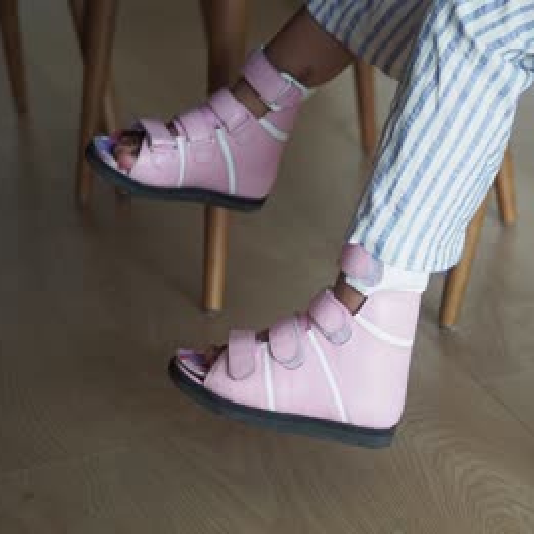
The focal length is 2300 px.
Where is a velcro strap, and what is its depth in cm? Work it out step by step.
Pixel: (268, 79)
Opposite edges: (247, 57), (290, 104)
Size in the image = √((290 - 247)² + (104 - 57)²) = 64 px
Physical size ≈ 6.1 cm
Depth = focal length · physical size / size in the image = 2300 · 6.1 / 64 = 219.2 cm
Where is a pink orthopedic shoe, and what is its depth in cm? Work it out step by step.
Pixel: (316, 367)
Opposite edges: (189, 395), (411, 342)
Size in the image = √((411 - 189)² + (395 - 342)²) = 228 px
Physical size ≈ 20.0 cm
Depth = focal length · physical size / size in the image = 2300 · 20.0 / 228 = 201.8 cm
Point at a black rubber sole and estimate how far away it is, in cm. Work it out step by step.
Pixel: (282, 417)
Opposite edges: (168, 375), (391, 443)
Size in the image = √((391 - 168)² + (443 - 375)²) = 233 px
Physical size ≈ 20.5 cm
Depth = focal length · physical size / size in the image = 2300 · 20.5 / 233 = 202.4 cm
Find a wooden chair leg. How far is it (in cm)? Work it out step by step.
Pixel: (462, 272)
Opposite edges: (443, 326), (486, 199)
Size in the image = √((486 - 443)² + (326 - 199)²) = 134 px
Physical size ≈ 14.1 cm
Depth = focal length · physical size / size in the image = 2300 · 14.1 / 134 = 242.0 cm
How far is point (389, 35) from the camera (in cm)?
216.9
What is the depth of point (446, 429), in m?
2.21
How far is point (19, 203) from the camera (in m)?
2.76
